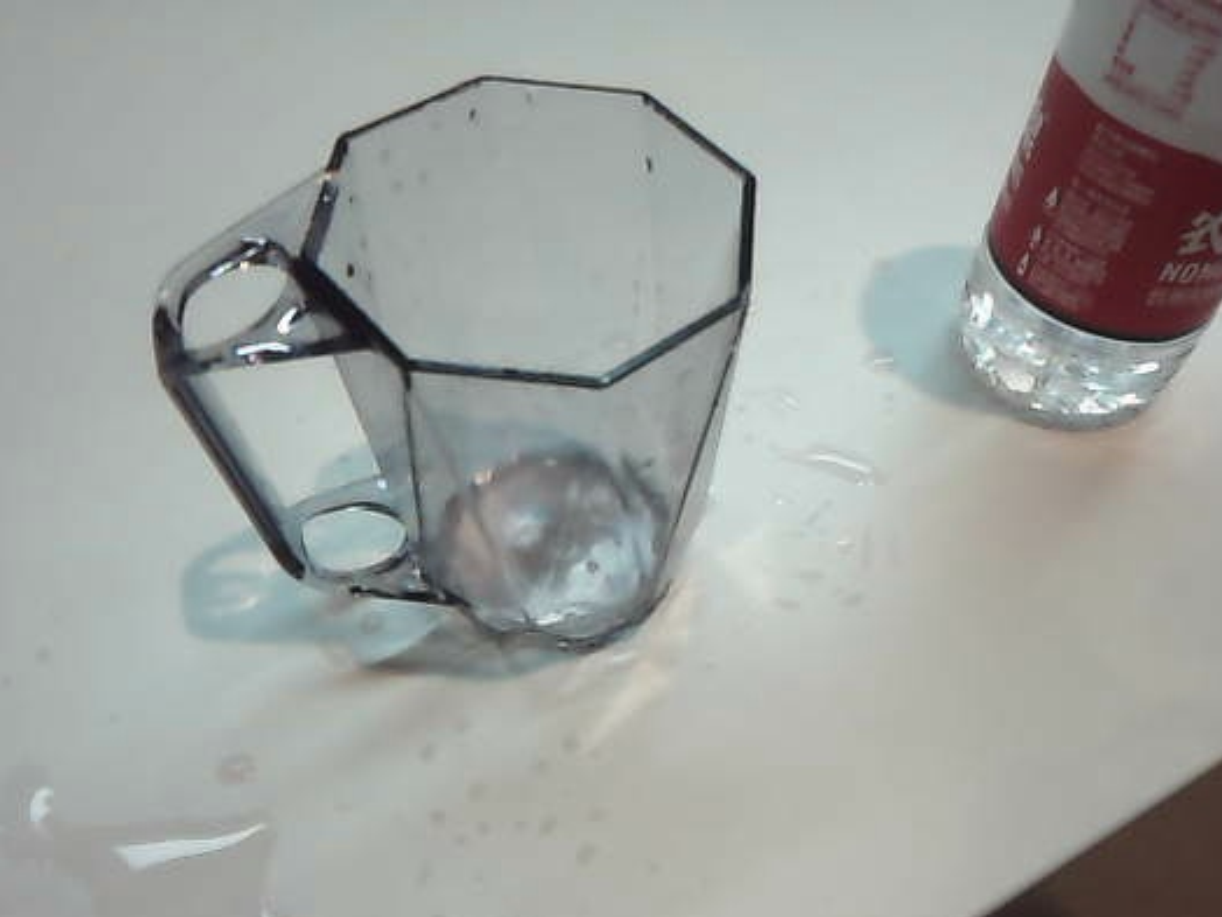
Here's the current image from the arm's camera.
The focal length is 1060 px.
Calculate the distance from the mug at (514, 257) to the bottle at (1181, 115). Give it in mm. about 145 millimeters
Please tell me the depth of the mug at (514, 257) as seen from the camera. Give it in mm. about 230 millimeters
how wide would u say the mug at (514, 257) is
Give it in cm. about 9.8 centimeters
